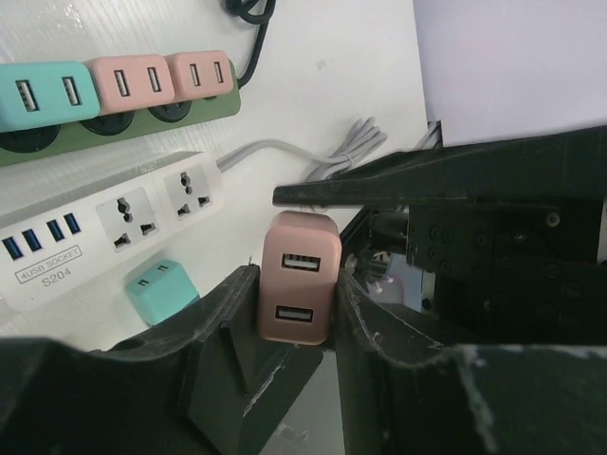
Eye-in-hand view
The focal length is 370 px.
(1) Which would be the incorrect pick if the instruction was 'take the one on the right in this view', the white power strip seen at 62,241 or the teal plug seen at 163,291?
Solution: The white power strip
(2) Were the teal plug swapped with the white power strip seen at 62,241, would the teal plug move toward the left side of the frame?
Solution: Yes
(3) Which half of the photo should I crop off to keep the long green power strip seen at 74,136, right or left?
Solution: Right
